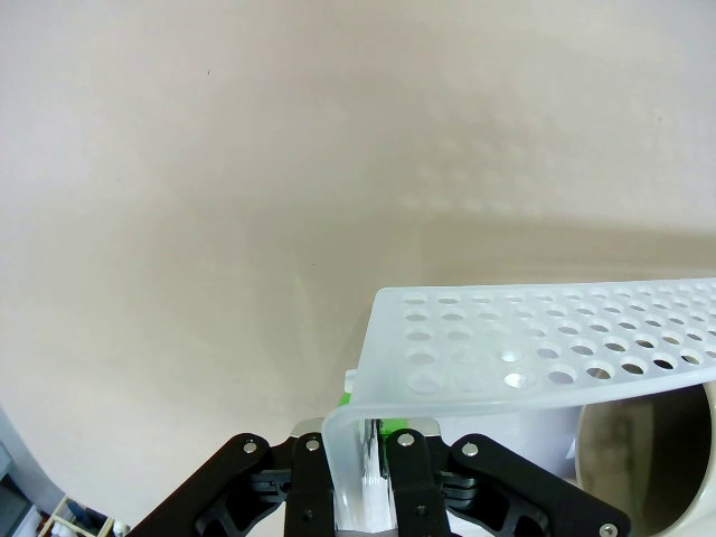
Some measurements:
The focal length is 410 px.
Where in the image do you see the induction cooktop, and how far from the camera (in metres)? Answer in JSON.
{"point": null, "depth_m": null}
How far off is the surface at x=297, y=349 from the perforated basket wall at x=537, y=347? [metres] No need to be exact. Answer in JSON.
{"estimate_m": 0.12}
In this picture, how far from the camera is the surface at x=132, y=303? [metres] No need to be exact. Answer in JSON.
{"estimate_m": 0.20}
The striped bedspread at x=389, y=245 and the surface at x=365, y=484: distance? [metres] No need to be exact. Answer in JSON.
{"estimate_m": null}
